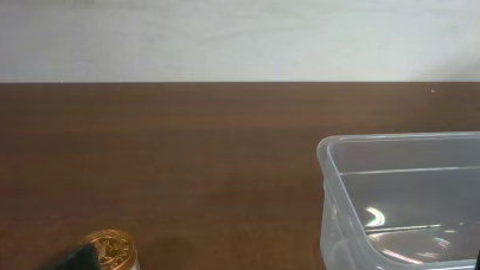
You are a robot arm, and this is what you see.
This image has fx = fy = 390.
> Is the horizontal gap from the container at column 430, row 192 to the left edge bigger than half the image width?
Yes
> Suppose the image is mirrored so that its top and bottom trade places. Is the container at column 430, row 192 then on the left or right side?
Right
